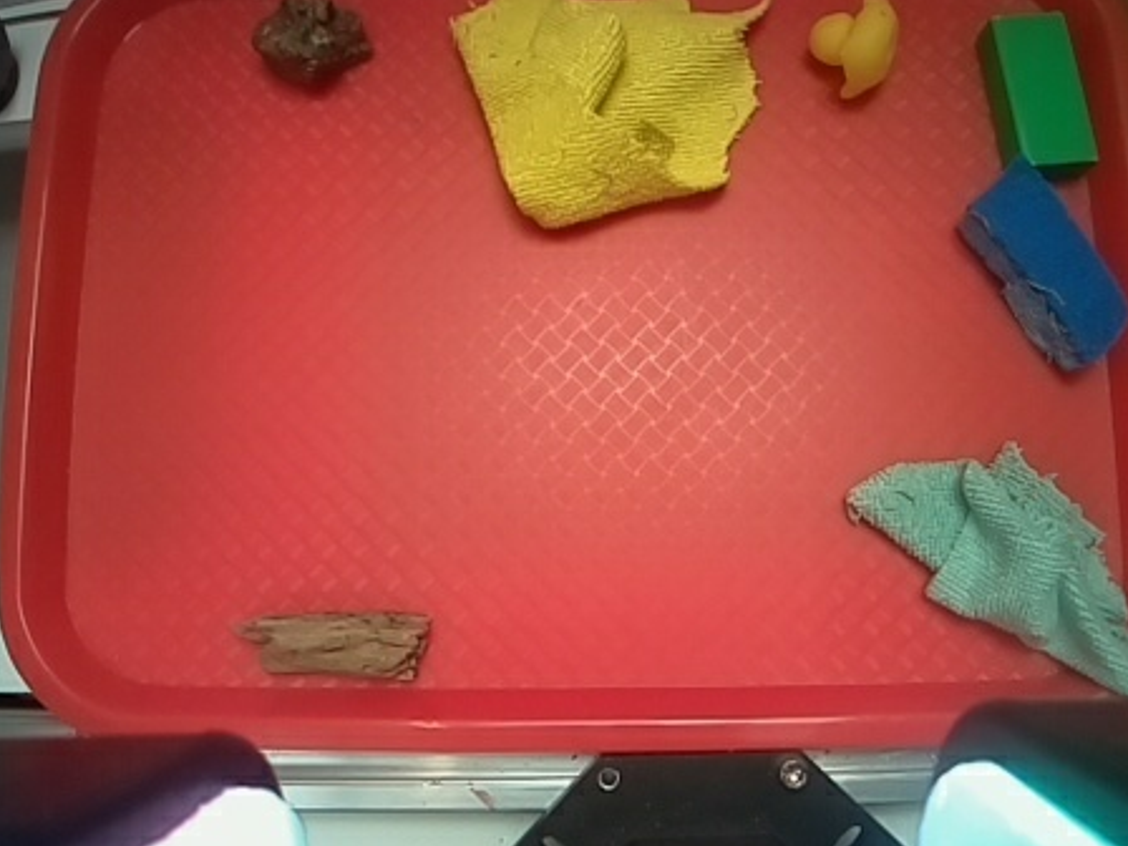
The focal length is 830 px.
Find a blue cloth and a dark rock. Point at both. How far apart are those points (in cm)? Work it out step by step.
Blue cloth: at (998, 557), depth ≈ 28.0 cm
Dark rock: at (313, 39), depth ≈ 30.5 cm
Difference across the image ≈ 31.1 cm
Depth difference = 30.5 - 28.0 = 2.5 cm
Total distance = √(difference across the image² + depth difference²) = √(31.1² + 2.5²) = 31.2 cm
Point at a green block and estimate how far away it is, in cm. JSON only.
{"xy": [1038, 91], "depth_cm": 29.4}
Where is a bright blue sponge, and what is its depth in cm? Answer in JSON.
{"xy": [1046, 268], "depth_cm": 28.6}
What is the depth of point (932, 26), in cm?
31.3
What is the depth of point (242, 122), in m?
0.31
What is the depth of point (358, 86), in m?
0.32
